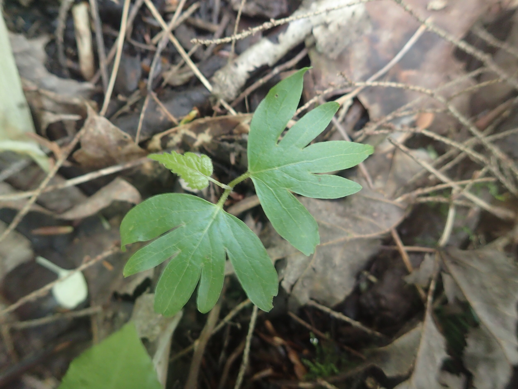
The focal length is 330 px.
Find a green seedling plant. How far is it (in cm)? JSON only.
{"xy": [222, 229], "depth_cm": 5.2}
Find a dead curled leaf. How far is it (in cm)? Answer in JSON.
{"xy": [103, 199], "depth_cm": 6.9}
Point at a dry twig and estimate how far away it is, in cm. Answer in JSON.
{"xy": [467, 195], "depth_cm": 6.5}
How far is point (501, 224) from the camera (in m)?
0.066
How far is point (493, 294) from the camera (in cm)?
5.8
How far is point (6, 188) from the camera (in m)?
0.068
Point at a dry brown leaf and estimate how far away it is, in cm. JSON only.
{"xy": [348, 233], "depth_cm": 6.4}
